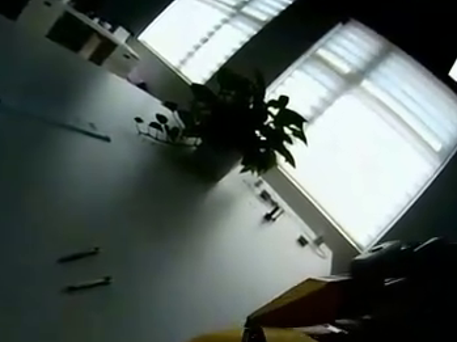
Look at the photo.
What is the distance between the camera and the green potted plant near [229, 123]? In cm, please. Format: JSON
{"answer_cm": 80.5}
